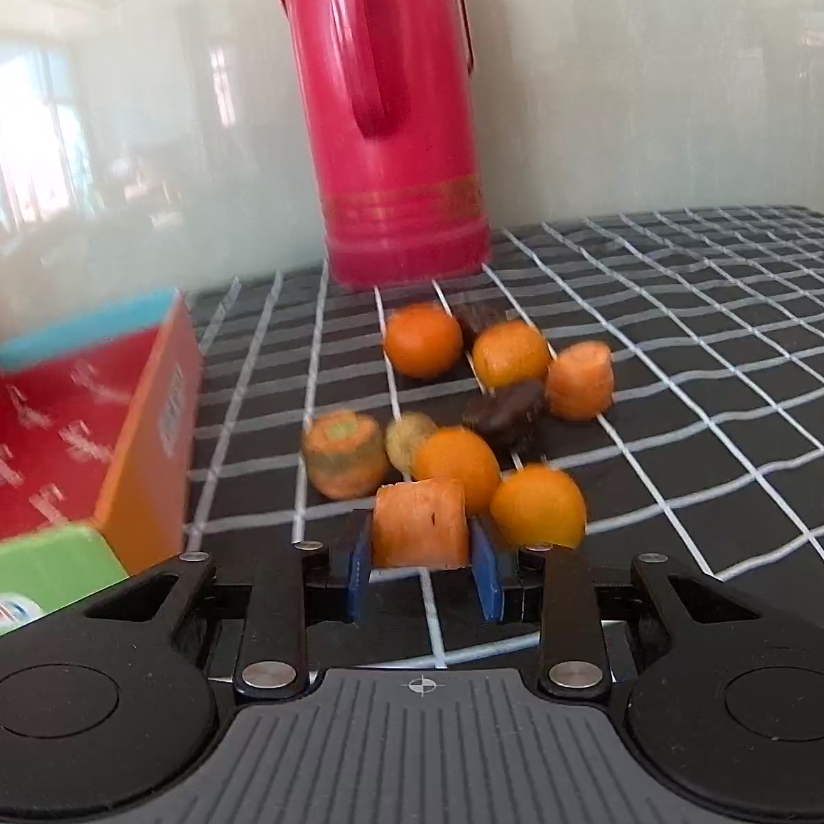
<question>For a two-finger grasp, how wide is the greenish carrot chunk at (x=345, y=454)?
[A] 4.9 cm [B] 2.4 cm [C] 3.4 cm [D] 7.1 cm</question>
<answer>[C] 3.4 cm</answer>
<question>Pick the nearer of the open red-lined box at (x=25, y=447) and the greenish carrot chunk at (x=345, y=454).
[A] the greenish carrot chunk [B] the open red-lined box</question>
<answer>[A] the greenish carrot chunk</answer>
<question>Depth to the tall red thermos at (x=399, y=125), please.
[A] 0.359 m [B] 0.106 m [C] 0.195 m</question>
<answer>[A] 0.359 m</answer>
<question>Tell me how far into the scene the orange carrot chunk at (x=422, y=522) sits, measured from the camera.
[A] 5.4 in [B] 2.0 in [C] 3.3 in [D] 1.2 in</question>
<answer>[A] 5.4 in</answer>
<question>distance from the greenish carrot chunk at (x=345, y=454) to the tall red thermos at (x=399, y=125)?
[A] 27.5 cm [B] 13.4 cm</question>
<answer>[A] 27.5 cm</answer>
